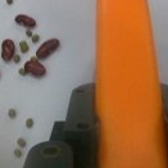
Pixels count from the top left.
What's the depth of the spot at (31, 11) in this frame, in centimetres? Format: JSON
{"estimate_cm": 20.8}

Compute the depth difference, the spot at (5, 122) minus the brush handle at (126, 32). Measure in centimetres. Format: JSON
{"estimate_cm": 9.0}

Looking at this photo, what's the depth of the spot at (153, 22), in centimetres? Format: JSON
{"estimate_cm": 19.5}

Could you tell me how far apart the brush handle at (126, 32) and the spot at (68, 134) really are, in centimetres? Format: JSON
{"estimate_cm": 3.3}

Compare the spot at (12, 153) with the spot at (118, 156): which one is closer to the camera? Format: JSON
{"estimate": "spot at (118, 156)"}

So how far away from us is the spot at (110, 140) in this picture, in centimetres? Format: JSON
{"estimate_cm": 7.8}

How far would I have to move to get from the spot at (118, 156) to the spot at (5, 122) in a straight line, in centimetres? Format: JSON
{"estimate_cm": 10.8}

